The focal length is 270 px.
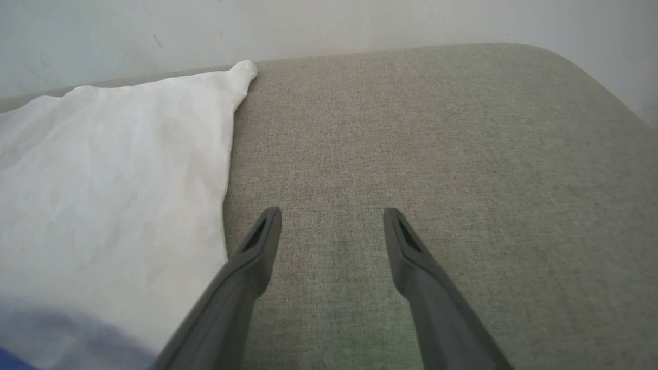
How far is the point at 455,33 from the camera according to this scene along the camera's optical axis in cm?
40.2

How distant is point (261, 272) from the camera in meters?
0.082

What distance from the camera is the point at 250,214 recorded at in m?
0.158

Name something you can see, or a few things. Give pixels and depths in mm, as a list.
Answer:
- grey table (448, 122): 203 mm

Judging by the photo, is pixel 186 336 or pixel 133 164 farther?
pixel 133 164

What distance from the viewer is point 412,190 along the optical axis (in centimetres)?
16.3

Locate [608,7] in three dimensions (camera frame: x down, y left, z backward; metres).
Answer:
(-0.265, -0.419, -0.360)

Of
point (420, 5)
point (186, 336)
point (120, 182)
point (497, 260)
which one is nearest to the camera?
point (186, 336)

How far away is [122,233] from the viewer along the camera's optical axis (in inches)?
5.89

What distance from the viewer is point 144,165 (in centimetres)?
18.3

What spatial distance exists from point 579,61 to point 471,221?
50.8cm

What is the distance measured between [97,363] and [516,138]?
0.900 ft

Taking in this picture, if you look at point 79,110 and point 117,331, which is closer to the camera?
point 117,331

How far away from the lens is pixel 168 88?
25.8 cm

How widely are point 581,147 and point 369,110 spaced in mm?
156

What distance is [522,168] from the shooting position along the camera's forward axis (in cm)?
17.1

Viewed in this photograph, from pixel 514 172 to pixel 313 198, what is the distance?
131mm

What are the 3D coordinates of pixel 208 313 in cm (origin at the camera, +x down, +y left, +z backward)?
(3.0, 2.9, -6.3)
